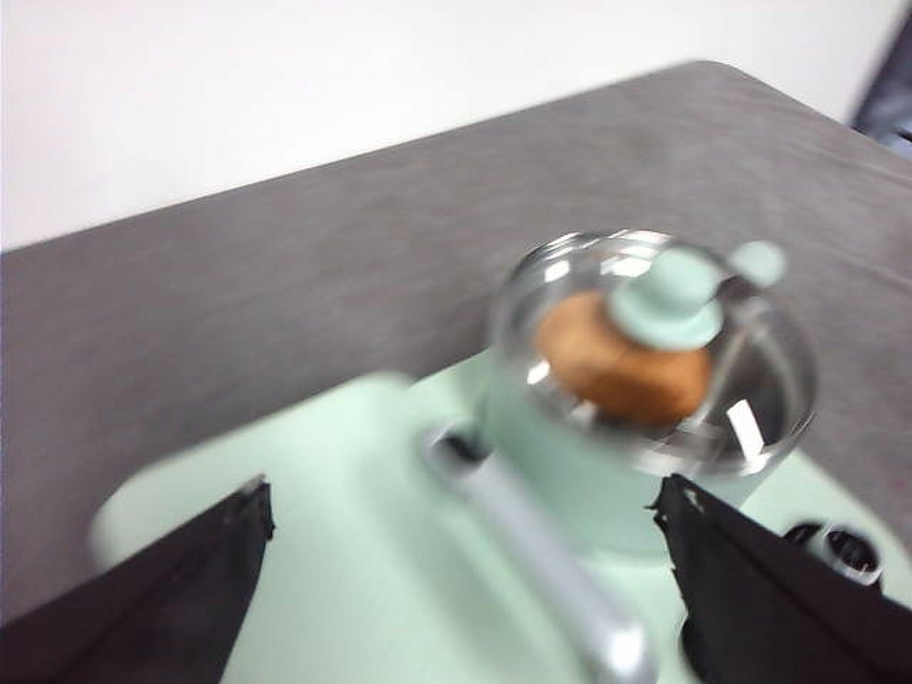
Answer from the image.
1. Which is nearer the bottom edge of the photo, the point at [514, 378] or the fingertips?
The fingertips
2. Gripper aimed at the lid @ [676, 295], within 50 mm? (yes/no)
No
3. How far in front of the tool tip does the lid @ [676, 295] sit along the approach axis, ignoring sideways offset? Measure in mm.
182
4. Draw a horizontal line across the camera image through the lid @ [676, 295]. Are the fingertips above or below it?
Below
